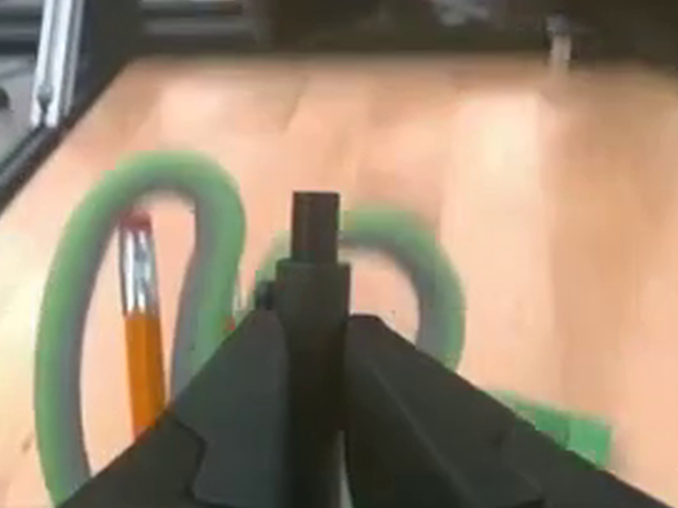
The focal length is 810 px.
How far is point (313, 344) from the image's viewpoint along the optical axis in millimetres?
106

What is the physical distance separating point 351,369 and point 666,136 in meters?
0.400

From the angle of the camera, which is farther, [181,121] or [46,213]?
[181,121]

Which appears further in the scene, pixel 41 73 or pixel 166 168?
pixel 41 73

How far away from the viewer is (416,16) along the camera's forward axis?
55.0 centimetres

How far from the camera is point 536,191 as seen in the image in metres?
0.414

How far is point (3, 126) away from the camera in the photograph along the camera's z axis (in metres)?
2.190

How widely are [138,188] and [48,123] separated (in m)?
0.425

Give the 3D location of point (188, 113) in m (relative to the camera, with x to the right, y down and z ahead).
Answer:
(-0.098, -0.090, 0.510)

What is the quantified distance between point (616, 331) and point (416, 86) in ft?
0.791

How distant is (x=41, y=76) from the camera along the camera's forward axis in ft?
1.666

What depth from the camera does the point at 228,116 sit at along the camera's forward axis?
502 mm

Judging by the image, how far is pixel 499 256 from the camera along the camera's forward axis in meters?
0.373

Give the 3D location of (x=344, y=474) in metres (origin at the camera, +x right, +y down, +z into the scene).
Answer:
(0.000, 0.029, 0.108)

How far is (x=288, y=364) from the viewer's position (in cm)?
9.9

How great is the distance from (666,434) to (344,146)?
0.239 metres

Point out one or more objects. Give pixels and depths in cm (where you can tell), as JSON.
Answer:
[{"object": "black pen", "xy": [311, 241], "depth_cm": 10.9}, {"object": "orange pencil", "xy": [141, 349]}, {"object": "green-handled scissors", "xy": [218, 254], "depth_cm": 11.2}]

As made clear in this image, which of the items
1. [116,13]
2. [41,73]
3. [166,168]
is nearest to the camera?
[166,168]
